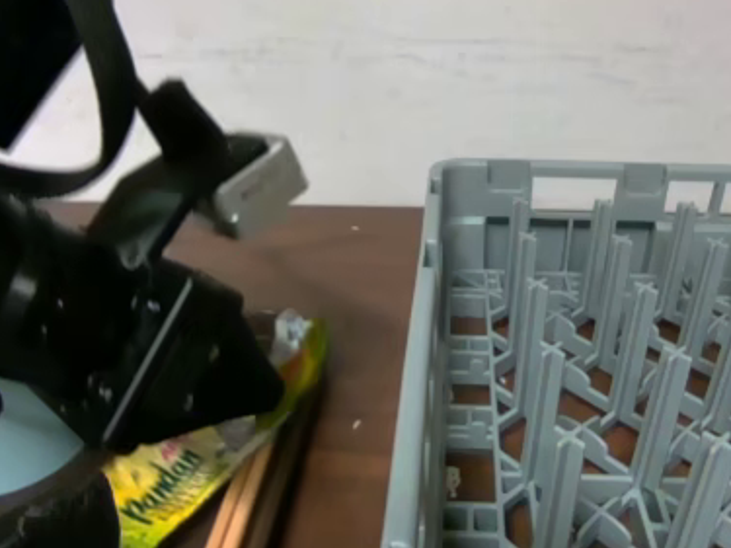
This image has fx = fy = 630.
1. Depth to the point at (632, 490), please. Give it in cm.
27.6 cm.
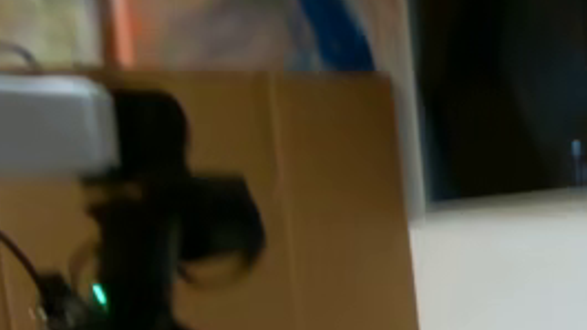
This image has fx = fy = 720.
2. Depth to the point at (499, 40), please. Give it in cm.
107.2 cm.
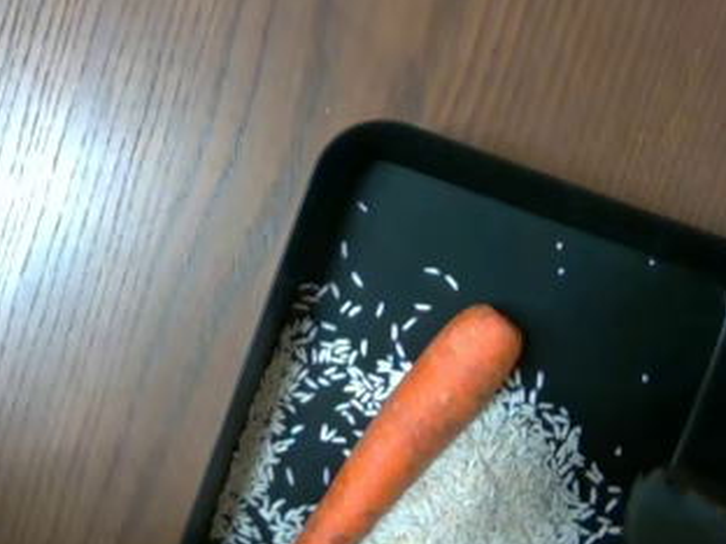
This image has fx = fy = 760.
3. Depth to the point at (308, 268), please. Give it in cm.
30.1 cm.
